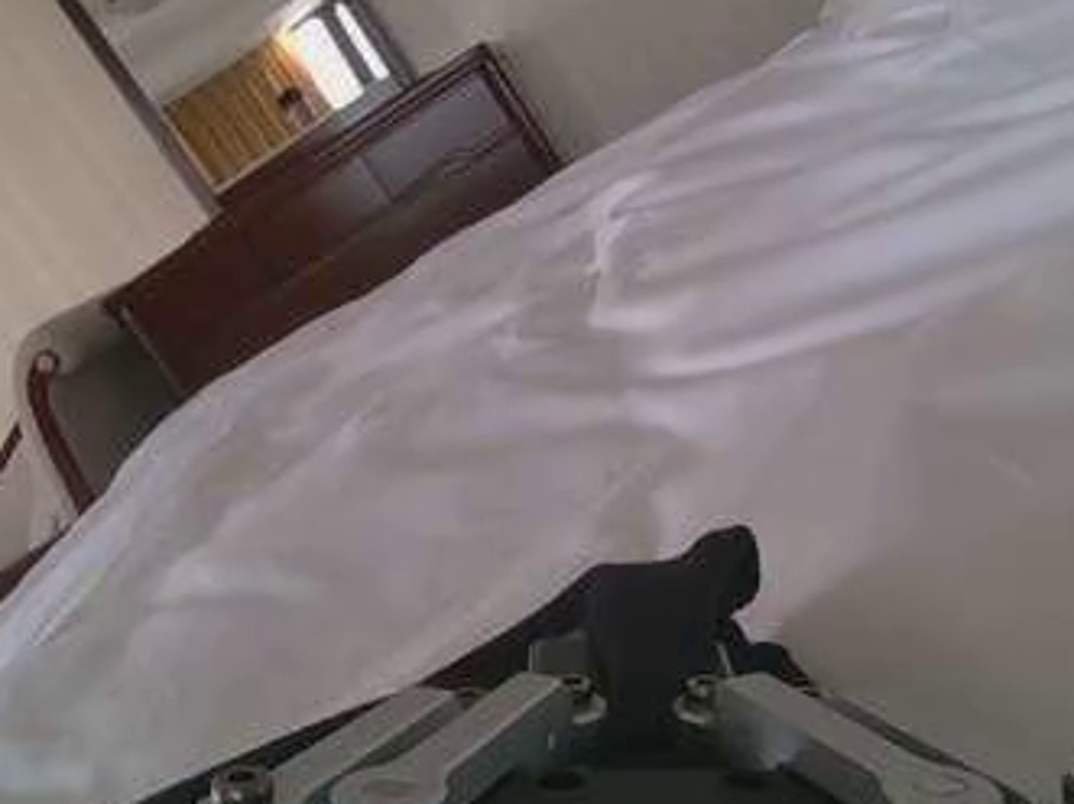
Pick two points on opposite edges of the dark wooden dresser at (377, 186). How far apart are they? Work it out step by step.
Real size ≈ 114.3 cm
Opposite edges: (137, 337), (519, 98)
Size in pixels = √((519 - 137)² + (337 - 98)²) = 451 px
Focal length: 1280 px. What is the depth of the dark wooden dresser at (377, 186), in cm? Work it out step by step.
Depth = focal length · real size / size in pixels = 1280 · 114.3 / 451 = 324.4 cm
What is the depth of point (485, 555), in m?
0.489
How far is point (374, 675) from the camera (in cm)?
45.1
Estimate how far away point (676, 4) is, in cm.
346.1
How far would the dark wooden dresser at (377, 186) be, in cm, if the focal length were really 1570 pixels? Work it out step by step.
Depth = focal length · real size / size in pixels = 1570 · 114.3 / 451 = 397.9 cm
